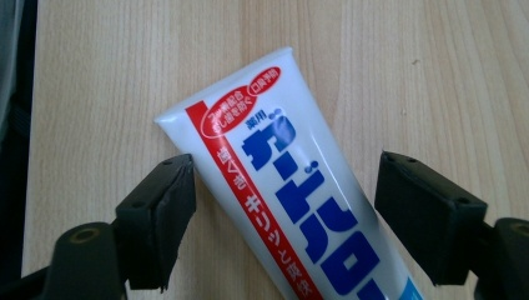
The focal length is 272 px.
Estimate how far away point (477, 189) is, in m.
0.129
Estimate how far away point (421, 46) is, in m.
0.134
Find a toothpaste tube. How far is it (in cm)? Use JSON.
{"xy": [293, 187], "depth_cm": 8.7}
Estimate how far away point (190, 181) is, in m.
0.083
